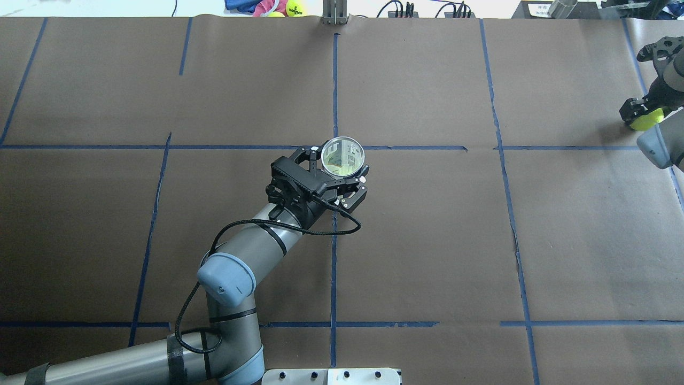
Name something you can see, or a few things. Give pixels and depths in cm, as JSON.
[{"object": "pink cloth", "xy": [263, 8], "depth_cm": 115.9}, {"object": "spare tennis ball on desk", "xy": [294, 9], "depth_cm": 112.0}, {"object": "aluminium frame post", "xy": [334, 12], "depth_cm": 99.2}, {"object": "blue cloth", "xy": [243, 7], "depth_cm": 117.5}, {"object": "small metal cup", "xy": [559, 9], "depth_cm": 107.6}]
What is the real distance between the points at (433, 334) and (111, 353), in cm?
55.8
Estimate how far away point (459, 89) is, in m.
0.960
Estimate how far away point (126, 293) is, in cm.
77.1
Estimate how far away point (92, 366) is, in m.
0.513
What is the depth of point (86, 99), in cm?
93.6
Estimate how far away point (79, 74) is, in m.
0.968
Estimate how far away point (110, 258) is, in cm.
79.8
